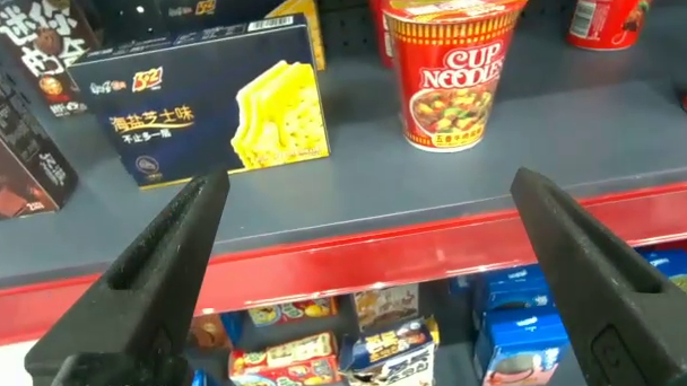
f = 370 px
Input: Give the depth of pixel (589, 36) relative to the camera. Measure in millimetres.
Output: about 395 millimetres
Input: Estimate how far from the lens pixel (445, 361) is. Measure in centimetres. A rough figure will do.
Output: about 56 centimetres
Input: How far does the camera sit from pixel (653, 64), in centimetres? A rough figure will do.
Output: about 36 centimetres
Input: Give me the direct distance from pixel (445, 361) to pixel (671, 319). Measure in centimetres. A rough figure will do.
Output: about 55 centimetres
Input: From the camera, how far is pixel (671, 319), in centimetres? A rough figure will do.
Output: about 7 centimetres
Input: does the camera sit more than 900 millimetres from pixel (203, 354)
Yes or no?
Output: no
